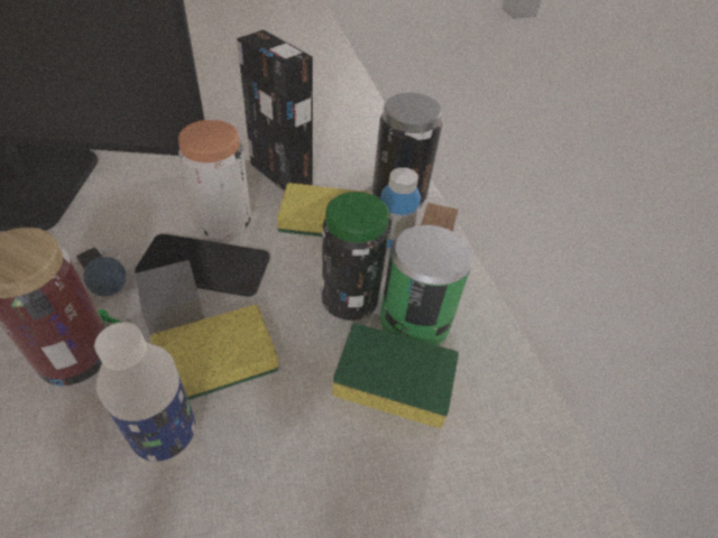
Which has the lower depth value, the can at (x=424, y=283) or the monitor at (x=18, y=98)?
The can, it seems.
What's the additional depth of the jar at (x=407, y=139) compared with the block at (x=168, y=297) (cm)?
About 10.7 centimetres.
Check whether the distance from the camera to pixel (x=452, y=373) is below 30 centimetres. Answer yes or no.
no
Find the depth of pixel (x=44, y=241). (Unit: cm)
About 39.0 centimetres.
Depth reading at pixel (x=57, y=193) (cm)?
Roughly 63.2 centimetres from the viewpoint.
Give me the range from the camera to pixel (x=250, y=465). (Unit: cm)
Roughly 42.9 centimetres.
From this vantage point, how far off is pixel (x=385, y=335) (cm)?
It's about 49.2 centimetres away.
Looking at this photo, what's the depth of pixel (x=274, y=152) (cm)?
64.6 centimetres or so.
